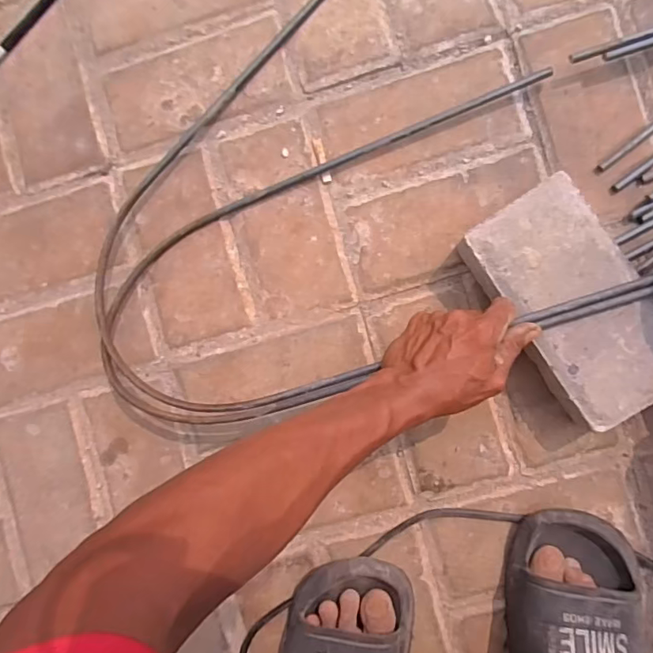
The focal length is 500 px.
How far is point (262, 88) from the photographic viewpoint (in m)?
0.52

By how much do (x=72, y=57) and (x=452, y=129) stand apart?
1.341 ft

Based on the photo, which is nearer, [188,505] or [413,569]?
[188,505]

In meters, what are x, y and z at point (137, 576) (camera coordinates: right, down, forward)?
(-0.079, 0.106, 0.217)

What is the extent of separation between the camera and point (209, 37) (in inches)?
21.09

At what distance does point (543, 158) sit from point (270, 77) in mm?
285

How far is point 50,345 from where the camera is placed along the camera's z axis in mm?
548

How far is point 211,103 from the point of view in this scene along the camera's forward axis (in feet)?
1.72

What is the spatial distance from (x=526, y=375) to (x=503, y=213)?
158 millimetres

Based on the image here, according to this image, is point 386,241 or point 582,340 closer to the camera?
point 582,340

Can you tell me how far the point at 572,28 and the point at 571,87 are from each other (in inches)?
2.18

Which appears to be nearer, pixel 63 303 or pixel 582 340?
pixel 582 340

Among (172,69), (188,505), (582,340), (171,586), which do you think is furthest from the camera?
(172,69)

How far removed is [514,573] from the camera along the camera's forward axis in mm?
464

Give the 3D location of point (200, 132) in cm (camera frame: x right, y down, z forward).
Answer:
(-12.6, -19.7, 52.5)

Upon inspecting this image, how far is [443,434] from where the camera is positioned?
1.591 ft

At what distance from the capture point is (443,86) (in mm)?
492

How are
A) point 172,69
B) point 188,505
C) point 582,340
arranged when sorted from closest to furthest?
1. point 188,505
2. point 582,340
3. point 172,69

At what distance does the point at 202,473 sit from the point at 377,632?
0.999 feet

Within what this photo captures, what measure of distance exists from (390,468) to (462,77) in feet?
1.29

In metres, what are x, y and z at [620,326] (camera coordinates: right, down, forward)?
(0.249, 0.001, 0.408)

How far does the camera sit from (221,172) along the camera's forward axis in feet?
1.72

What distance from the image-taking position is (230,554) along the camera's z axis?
9.68 inches
